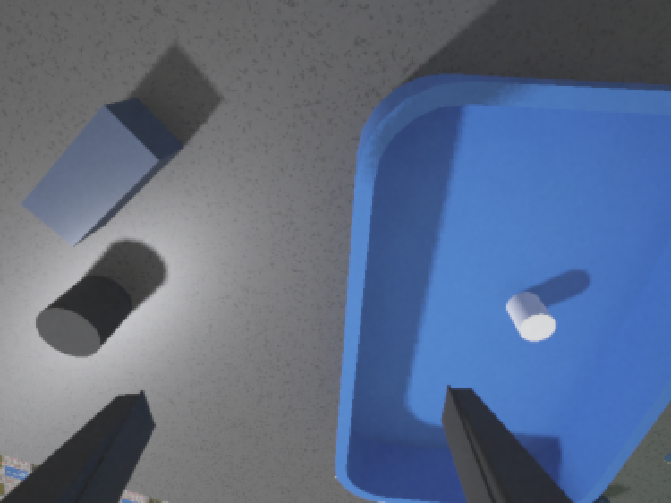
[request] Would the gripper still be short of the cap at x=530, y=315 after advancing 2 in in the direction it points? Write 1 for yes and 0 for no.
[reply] 1
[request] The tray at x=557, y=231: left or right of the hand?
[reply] Right, judging by the image.
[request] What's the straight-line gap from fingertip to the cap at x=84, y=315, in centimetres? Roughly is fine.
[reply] Estimated at 14 cm.
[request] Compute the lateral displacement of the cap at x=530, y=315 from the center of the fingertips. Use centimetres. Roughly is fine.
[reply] Estimate: 10 cm to the right.
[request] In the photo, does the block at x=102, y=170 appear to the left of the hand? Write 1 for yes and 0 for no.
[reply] 1
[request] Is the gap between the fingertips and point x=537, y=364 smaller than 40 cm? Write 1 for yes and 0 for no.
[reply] 1
